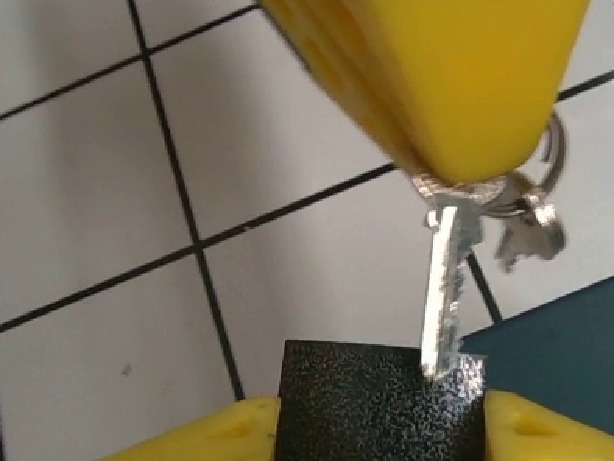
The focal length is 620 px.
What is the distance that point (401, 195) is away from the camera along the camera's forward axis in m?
0.241

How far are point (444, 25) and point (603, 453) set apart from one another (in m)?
0.055

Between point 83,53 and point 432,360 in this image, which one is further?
point 83,53

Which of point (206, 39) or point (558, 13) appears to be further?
point (206, 39)

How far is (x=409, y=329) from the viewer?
8.93 inches

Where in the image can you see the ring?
(541, 165)

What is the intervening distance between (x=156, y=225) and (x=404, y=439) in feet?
0.651

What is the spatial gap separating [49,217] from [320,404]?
22.5cm

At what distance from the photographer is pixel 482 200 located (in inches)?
3.66

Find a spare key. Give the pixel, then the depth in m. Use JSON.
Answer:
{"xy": [533, 235], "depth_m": 0.101}

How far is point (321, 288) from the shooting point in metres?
0.240

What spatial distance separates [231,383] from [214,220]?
66 mm

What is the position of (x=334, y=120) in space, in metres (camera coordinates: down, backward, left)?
(-0.046, -0.257, -0.012)

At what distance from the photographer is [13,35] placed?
0.317 meters

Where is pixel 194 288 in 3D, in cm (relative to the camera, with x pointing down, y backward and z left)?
(2.3, -25.4, 4.5)

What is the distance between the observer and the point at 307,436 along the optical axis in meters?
0.089

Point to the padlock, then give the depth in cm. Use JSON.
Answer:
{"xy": [377, 446], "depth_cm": 8.6}

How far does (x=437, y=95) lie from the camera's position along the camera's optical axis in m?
0.079

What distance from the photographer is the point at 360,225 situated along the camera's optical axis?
0.242 meters

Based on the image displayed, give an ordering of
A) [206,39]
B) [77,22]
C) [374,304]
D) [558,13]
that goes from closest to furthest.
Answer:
[558,13] < [374,304] < [206,39] < [77,22]
